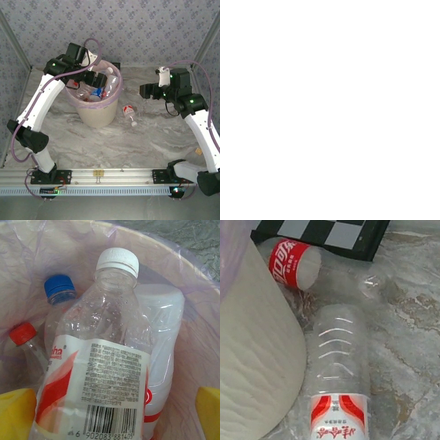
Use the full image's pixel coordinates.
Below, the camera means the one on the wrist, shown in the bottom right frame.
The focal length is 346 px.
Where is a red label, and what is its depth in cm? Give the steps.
Location: (293, 262)
Edges: (269, 258), (319, 271)
Apparent size = √((319 − 269)² + (271 − 258)²) = 52 px
True size ≈ 6.8 cm
Depth = focal length × true size / apparent size = 346 × 6.8 / 52 = 45.2 cm
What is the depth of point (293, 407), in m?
0.416
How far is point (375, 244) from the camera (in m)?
0.485
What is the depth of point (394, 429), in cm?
37.2
